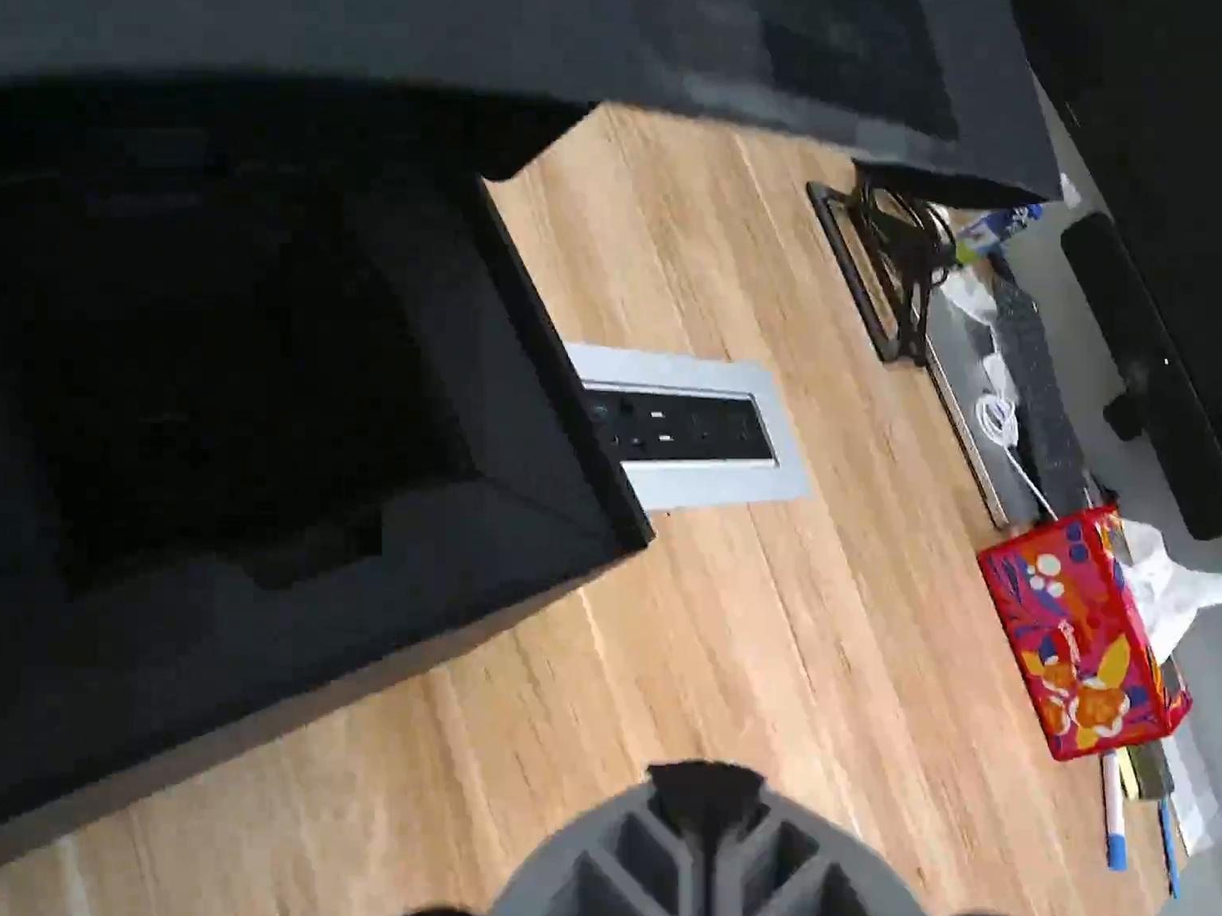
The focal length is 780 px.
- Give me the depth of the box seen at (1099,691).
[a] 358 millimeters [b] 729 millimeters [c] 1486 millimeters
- b
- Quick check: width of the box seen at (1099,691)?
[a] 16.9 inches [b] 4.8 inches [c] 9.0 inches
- b
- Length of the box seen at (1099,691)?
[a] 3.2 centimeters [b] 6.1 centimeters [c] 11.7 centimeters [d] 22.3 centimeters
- d
